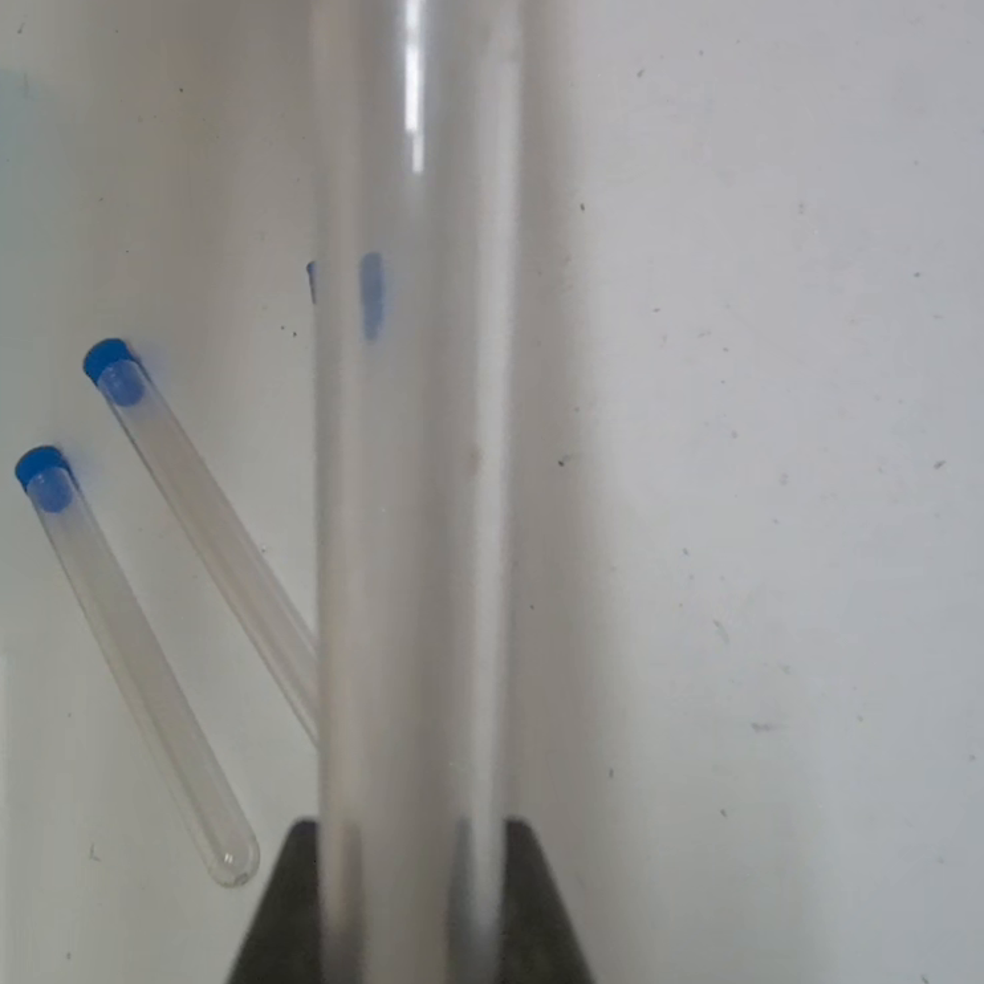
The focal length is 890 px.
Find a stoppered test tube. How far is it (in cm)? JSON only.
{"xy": [137, 662], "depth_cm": 27.8}
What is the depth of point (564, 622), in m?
0.198
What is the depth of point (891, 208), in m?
0.176
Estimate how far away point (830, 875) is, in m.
0.159
